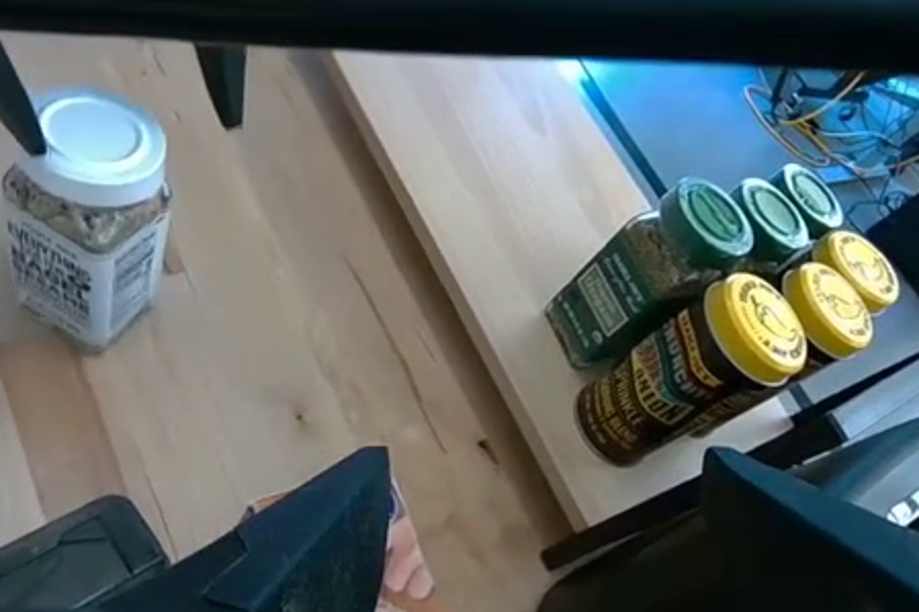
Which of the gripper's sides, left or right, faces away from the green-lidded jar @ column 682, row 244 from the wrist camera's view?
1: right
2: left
2: left
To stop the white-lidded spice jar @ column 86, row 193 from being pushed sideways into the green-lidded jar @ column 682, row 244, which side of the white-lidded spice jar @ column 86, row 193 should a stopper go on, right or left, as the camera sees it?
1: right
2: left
1: right
